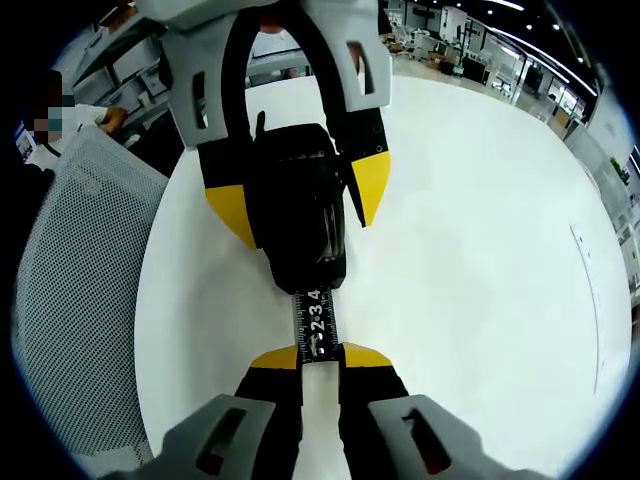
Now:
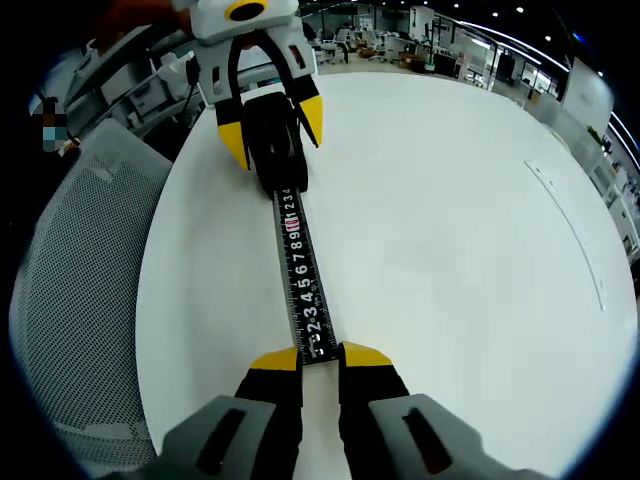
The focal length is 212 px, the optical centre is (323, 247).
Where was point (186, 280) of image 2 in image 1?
[188, 377]
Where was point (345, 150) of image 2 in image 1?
[395, 212]
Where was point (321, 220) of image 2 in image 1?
[358, 339]
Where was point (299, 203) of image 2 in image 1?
[332, 318]
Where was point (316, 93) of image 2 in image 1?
[384, 147]
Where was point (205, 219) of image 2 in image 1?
[203, 298]
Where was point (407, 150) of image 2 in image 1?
[469, 220]
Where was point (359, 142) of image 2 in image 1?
[413, 199]
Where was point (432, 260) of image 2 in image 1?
[468, 389]
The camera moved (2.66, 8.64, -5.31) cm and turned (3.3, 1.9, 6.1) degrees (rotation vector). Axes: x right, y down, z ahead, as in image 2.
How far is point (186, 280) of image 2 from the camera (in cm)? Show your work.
Same point in image 1: (188, 377)
Lens distortion: too large to triangulate
Depth by eye ≈ 15.7 cm
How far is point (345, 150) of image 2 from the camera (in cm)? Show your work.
Same point in image 1: (395, 212)
Lens distortion: too large to triangulate
Depth by eye ≈ 22.4 cm
